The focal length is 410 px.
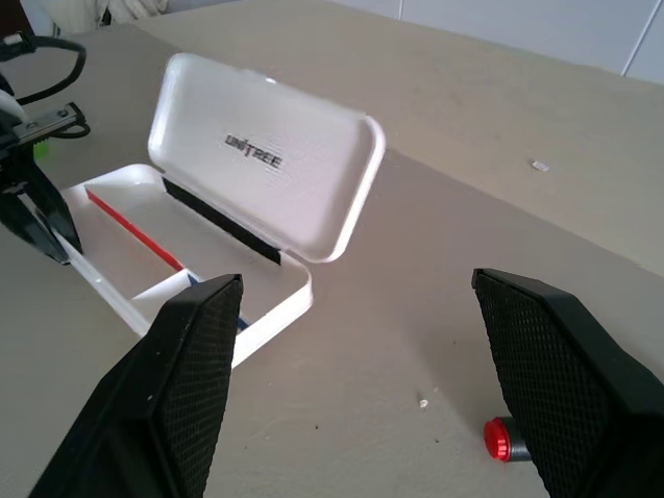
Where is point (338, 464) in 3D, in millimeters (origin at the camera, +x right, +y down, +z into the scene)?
(3, 104, 198)

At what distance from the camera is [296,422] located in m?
0.21

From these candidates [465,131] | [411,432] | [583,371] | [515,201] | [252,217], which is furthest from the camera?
[465,131]

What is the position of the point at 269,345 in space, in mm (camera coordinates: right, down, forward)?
(-37, 57, 242)

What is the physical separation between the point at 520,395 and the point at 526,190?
320 mm

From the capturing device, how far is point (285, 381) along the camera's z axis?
0.23m

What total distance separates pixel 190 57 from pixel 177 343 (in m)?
0.29

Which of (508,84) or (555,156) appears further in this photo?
(508,84)

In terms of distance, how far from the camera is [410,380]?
0.23 meters

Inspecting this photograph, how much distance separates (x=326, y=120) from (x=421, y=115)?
26.5 cm

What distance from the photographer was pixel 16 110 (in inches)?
10.34

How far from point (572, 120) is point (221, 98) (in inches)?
15.25

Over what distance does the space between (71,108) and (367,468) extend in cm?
30.1

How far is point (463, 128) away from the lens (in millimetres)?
436

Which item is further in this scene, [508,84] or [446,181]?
[508,84]

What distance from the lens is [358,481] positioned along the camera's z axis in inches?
7.55

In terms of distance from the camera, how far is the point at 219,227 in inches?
12.53

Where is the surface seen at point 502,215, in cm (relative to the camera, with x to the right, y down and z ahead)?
(14.0, -2.8, 33.7)

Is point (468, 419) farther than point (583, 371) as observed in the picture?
Yes

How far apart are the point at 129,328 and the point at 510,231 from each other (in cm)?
27.9

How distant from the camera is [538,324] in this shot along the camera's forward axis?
0.07 metres

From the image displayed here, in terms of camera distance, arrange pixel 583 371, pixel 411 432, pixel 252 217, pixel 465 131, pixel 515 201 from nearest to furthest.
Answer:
1. pixel 583 371
2. pixel 411 432
3. pixel 252 217
4. pixel 515 201
5. pixel 465 131

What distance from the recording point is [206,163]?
11.27 inches
